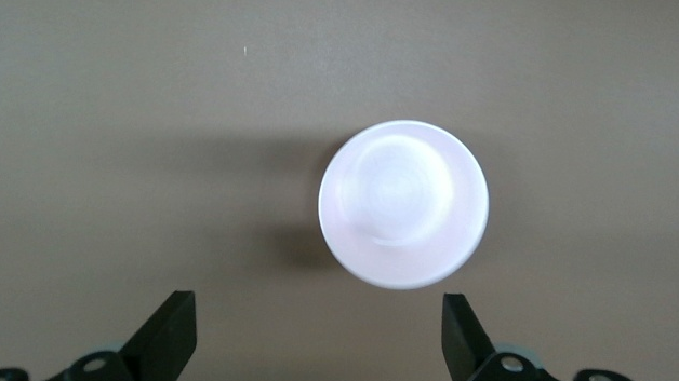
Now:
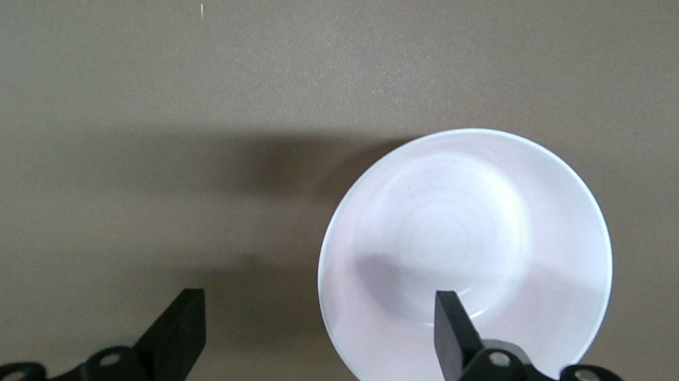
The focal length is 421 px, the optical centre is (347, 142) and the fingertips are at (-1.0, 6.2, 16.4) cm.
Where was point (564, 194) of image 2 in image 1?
[462, 159]
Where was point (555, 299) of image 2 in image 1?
[462, 222]
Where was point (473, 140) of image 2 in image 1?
[408, 128]
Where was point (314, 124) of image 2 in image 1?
[315, 120]
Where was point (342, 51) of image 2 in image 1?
[331, 73]
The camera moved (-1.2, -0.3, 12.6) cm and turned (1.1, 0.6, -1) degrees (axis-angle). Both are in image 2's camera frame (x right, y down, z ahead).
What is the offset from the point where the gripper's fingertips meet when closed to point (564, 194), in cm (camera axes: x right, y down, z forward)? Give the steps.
In image 1: (462, 159)
Lens distortion: small
Corrected for the turn = (462, 159) rotated by (-1.1, -0.6, 1) degrees = (457, 169)
Disparity in x = 457 − 564 = -107 px
Pixels from centre = 457 − 347 = 110 px
Depth = (focal length × move right − pixels from centre × move ahead) ÷ disparity = (421 × (-1.2) − 110 × 12.6) ÷ (-107) = (-505.2 − 1386) ÷ (-107) = -1891.2 ÷ (-107) = 17.7 cm
Right of the camera = (x − centre x) × depth ÷ focal length = (564 − 347) × 17.7 ÷ 421 = 9.1 cm
Down from the camera = (y − centre y) × depth ÷ focal length = (194 − 142) × 17.7 ÷ 421 = 2.2 cm
Offset = (right, down, depth) − fingertips = (9.1, 2.2, 17.7) − (-1.0, 6.2, 16.4) = (10.1, -4.0, 1.3) cm
If I closed now, would that point be between the fingertips? no
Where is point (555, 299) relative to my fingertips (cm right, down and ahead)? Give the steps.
In image 1: (462, 222)
Lens distortion: small
Corrected for the turn = (462, 222) rotated by (-1.1, -0.6, 1) degrees = (456, 232)
Disparity in x = 456 − 555 = -99 px
Pixels from centre = 456 − 347 = 109 px
Depth = (focal length × move right − pixels from centre × move ahead) ÷ disparity = (421 × (-1.2) − 109 × 12.6) ÷ (-99) = (-505.2 − 1373.4) ÷ (-99) = -1878.6 ÷ (-99) = 19.0 cm
Right of the camera ≈ 9.5 cm
Down from the camera ≈ 7.2 cm
Offset = (right, down, depth) − fingertips = (9.5, 7.2, 19.0) − (-1.0, 6.2, 16.4) = (10.5, 1.0, 2.6) cm
If I closed now, would that point be between the fingertips? no
